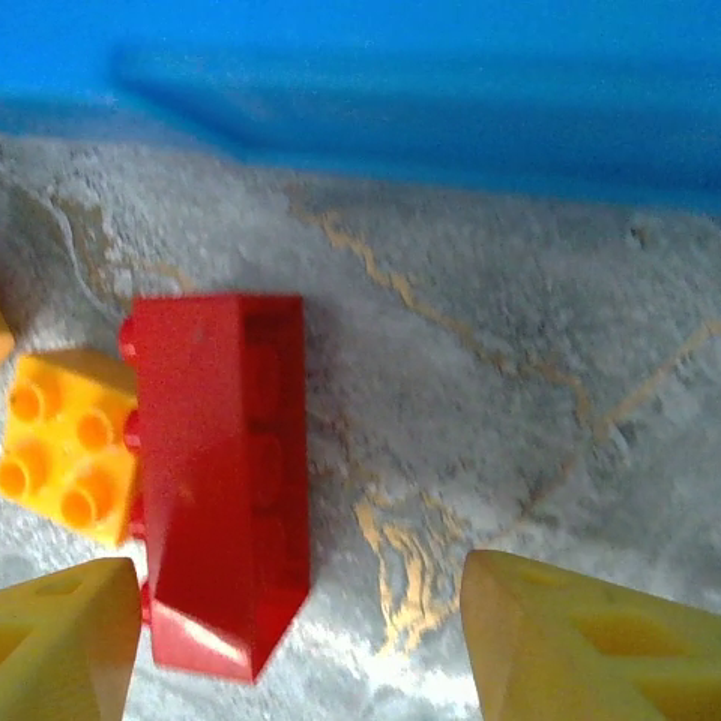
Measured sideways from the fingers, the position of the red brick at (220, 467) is 13 mm to the left.
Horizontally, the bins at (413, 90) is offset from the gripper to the right.
